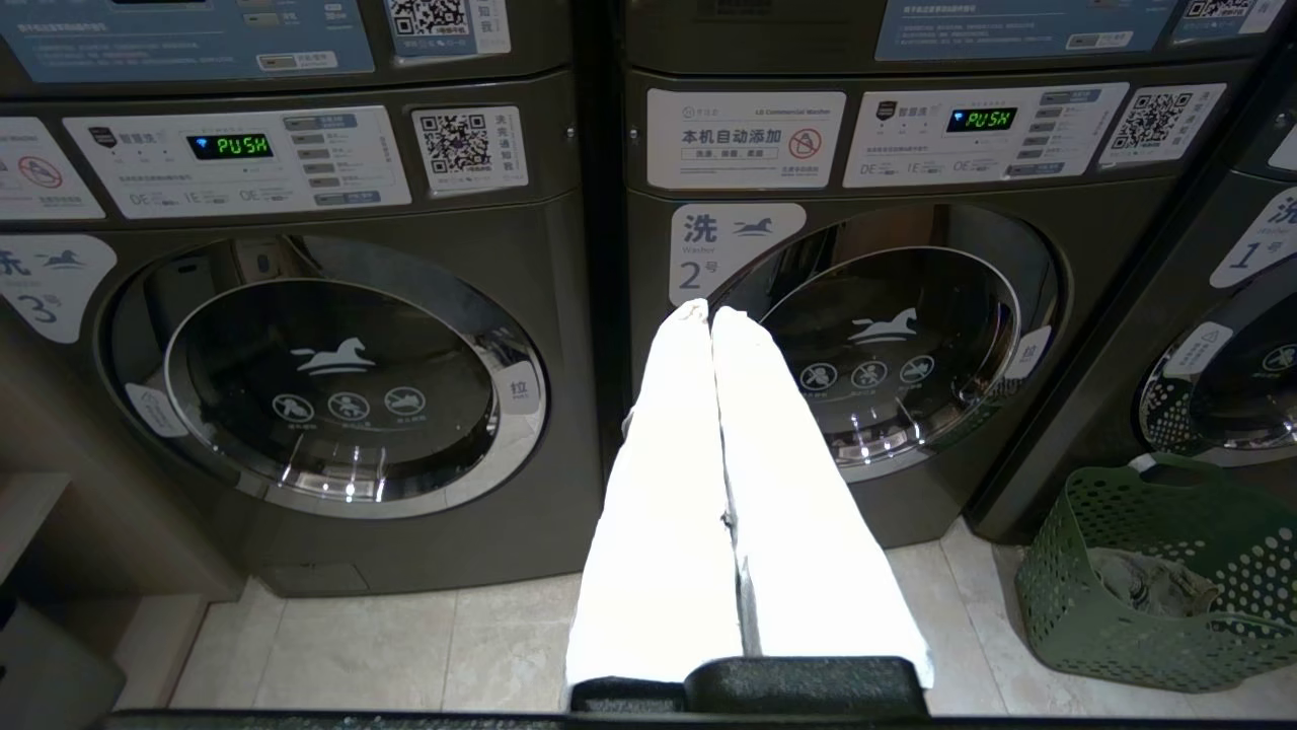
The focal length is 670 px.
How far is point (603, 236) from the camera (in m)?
0.824
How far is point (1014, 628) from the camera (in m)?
1.276
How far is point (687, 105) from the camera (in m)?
0.650
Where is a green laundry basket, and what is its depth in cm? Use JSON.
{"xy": [1209, 525], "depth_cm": 120.4}
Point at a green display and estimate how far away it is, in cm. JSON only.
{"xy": [214, 145], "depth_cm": 62.6}
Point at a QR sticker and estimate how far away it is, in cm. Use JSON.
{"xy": [474, 158], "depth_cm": 67.5}
